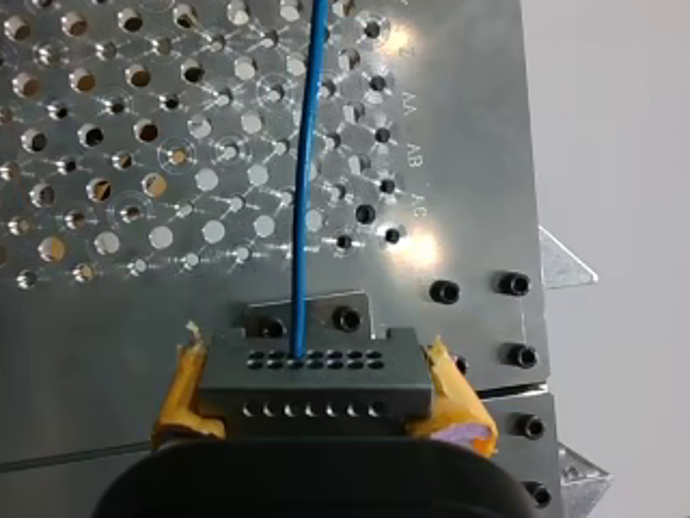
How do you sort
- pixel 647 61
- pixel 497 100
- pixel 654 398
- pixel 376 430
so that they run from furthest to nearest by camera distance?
pixel 654 398 > pixel 647 61 > pixel 497 100 > pixel 376 430

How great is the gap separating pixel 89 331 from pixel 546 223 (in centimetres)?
19.9

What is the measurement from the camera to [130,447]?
9.68 inches

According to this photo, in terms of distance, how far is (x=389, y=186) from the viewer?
26.0cm

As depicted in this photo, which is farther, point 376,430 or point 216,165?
point 216,165

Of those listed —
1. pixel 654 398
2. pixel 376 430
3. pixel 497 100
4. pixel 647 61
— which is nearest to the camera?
pixel 376 430

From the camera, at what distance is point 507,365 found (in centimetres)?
27.3

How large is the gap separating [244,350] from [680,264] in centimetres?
26.3

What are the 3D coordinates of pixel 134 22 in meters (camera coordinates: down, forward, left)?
(-0.088, 0.241, 0.078)

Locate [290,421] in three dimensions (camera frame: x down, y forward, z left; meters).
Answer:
(0.029, 0.114, 0.010)

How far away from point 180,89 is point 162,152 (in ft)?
0.079

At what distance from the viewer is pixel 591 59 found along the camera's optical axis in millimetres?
293

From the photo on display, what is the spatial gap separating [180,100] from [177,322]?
8.4cm

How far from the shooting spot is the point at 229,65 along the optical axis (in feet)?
0.805

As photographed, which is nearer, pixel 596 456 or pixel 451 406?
pixel 451 406

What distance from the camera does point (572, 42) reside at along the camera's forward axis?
29.0 cm

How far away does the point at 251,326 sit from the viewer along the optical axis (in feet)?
0.813

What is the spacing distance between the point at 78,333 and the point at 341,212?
0.111 meters

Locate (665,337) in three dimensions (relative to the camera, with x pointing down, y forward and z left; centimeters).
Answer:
(3.8, 32.3, -15.4)

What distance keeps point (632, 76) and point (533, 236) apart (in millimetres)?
90

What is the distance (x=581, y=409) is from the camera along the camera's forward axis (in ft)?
1.057

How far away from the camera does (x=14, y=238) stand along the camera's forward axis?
23.3cm

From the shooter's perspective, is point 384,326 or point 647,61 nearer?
point 384,326
